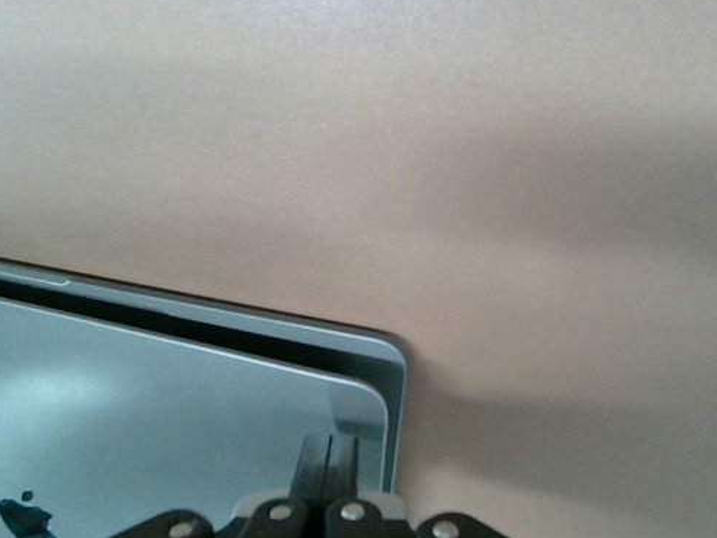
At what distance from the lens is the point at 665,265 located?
0.517 ft

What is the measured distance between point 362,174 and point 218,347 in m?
0.08

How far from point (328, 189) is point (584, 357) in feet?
0.31

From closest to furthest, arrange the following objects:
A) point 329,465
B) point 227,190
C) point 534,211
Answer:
1. point 329,465
2. point 534,211
3. point 227,190

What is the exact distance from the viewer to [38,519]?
0.813ft

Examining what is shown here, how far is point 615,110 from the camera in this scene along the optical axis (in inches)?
5.84

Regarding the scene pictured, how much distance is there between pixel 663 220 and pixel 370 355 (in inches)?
3.73

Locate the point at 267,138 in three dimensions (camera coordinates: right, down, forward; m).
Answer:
(-0.028, -0.041, 0.176)

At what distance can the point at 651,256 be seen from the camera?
0.16 meters

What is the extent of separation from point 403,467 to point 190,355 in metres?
0.08

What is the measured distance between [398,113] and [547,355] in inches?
3.44

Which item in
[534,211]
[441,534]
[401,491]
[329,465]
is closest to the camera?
[441,534]

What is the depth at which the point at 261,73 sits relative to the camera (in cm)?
17.0

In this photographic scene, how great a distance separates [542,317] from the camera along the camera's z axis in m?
0.17

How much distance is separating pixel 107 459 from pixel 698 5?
246 millimetres

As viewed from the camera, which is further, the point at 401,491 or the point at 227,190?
the point at 401,491

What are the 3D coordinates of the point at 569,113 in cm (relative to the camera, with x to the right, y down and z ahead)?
(5.7, -4.2, 15.1)

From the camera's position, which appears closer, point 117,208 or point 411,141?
point 411,141

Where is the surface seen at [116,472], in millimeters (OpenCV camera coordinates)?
(-95, 80, 224)

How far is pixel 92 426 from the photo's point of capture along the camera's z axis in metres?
0.22

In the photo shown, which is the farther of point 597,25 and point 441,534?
point 597,25

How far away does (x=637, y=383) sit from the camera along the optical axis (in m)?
0.17

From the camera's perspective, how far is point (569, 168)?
0.512 ft
